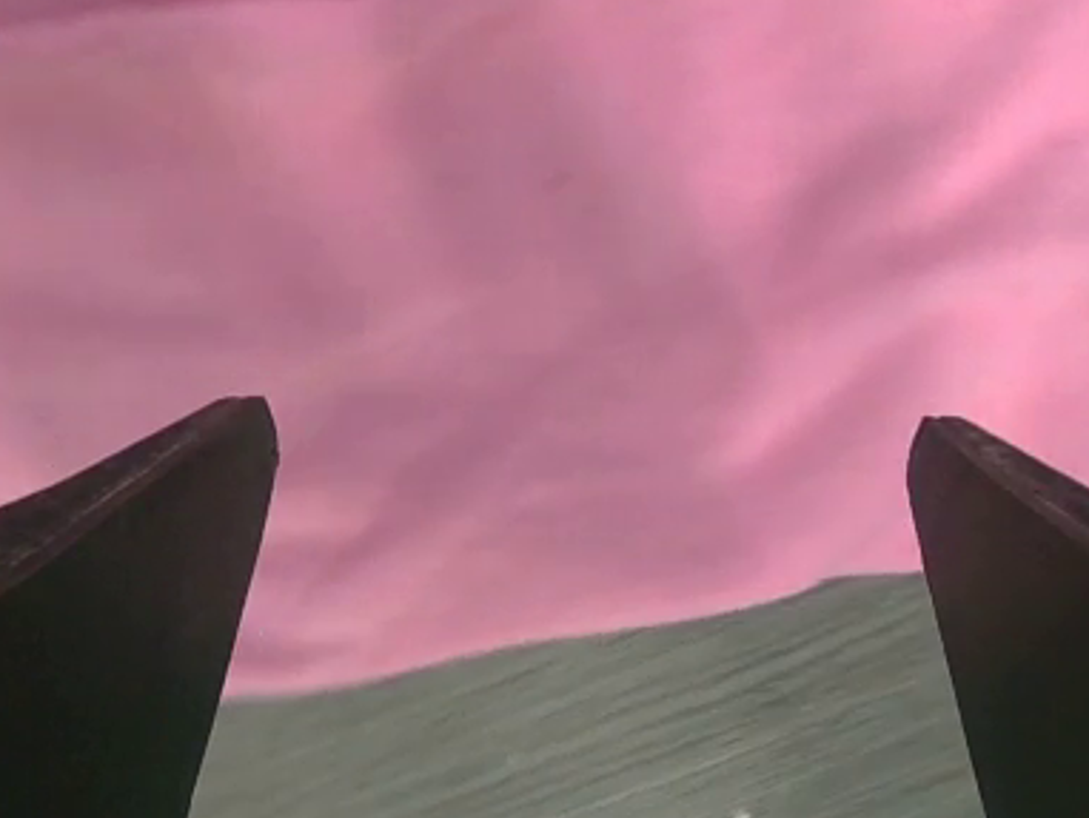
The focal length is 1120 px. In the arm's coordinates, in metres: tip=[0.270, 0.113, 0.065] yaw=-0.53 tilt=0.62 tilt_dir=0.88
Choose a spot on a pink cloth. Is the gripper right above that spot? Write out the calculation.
Pink cloth: pixel (394, 29)
Where the gripper would land: (555, 329)
Error right in the picture ~ -0.026 m
Error up in the picture ~ 0.052 m
Picture right, in the arm's axes = (cos(yaw), sin(yaw)) = (cos(-0.53), sin(-0.53)) = (0.863, -0.506)
Picture up, in the arm's axes = (-sin(yaw), cos(yaw)) = (0.506, 0.863)
Move = error right * picture right + error up * picture up = -0.026 * (0.863, -0.506) + 0.052 * (0.506, 0.863) = (0.004, 0.058) m
Target = tip + move = (0.270, 0.113) + (0.004, 0.058) = (0.274, 0.171) m
Length of the move = sqrt(0.004**2 + 0.058**2) = 0.058 m
Lined up (within 0.02 m)? 0.058 >= 0.02, so no
